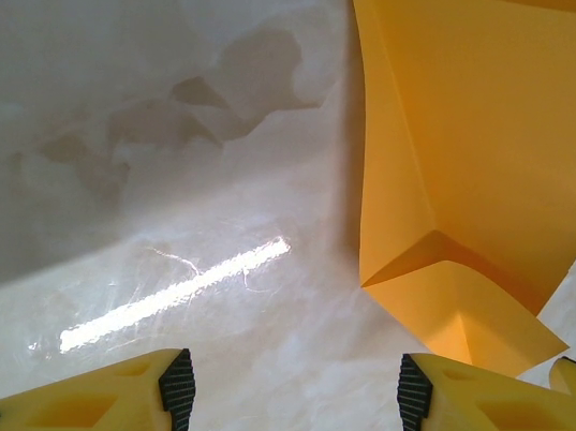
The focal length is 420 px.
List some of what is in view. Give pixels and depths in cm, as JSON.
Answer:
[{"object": "paper plane", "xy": [492, 139], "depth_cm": 13.4}]

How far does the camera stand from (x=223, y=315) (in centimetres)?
14.3

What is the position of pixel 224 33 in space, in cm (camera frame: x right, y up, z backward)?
(-1.7, 5.0, -11.6)

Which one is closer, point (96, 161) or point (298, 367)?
point (96, 161)

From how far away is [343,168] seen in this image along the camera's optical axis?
0.482 feet

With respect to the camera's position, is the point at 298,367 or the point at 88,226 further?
the point at 298,367

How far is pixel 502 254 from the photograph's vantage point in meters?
0.16

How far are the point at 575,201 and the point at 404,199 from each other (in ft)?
0.18

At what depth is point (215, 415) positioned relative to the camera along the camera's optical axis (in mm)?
154

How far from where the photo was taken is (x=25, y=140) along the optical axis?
0.10 meters

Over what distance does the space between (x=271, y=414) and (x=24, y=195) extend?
11.9 centimetres

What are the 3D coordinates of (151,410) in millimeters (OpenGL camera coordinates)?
(-23, -32, -70)

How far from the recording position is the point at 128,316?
0.13m

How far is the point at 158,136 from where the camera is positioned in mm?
117

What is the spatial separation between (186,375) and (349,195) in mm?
87

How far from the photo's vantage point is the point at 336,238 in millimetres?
154

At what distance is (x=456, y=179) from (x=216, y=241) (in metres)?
0.09

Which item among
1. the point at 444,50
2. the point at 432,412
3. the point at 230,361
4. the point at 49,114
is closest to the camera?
the point at 432,412
